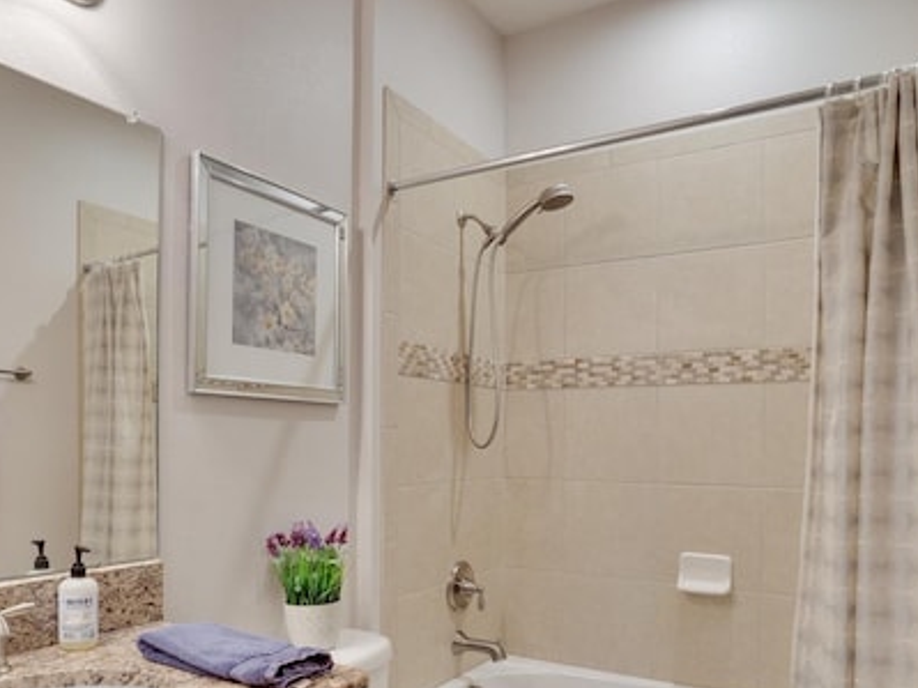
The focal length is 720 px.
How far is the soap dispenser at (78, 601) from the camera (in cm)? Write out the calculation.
Edge pixels: (78, 543), (78, 647)
Actual span ≈ 17.9 cm
Span in pixels = 647 - 543 = 104 px
Distance from the camera = focal length * actual span / span in pixels = 720 * 17.9 / 104 = 123.9 cm
